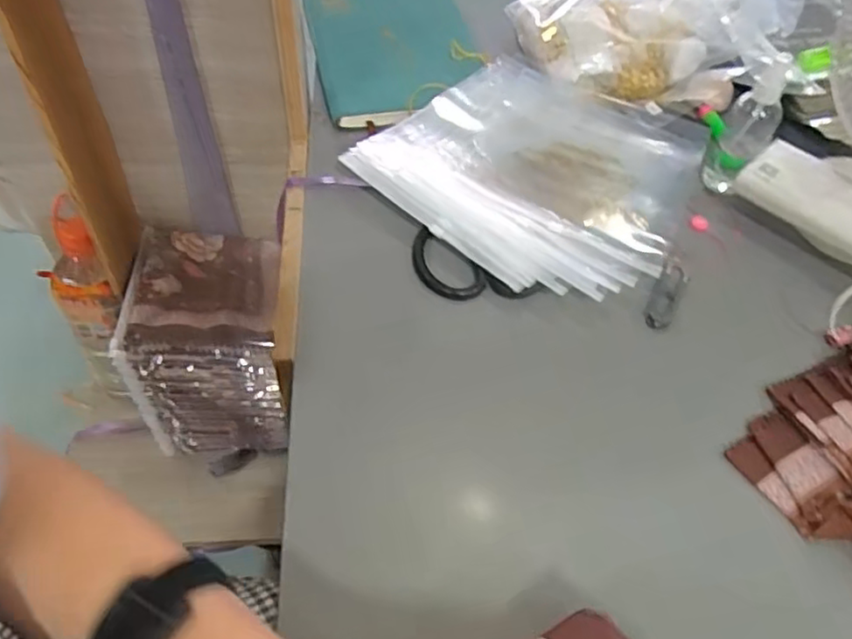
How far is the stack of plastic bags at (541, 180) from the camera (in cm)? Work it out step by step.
Edges: (355, 144), (658, 277)
Real span ≈ 30.8 cm
Span in pixels = √((658 − 355)² + (277 − 144)²) = 331 px
Focal length ≈ 650 px
Depth = focal length × real span ÷ span in pixels = 650 × 30.8 ÷ 331 = 60.5 cm
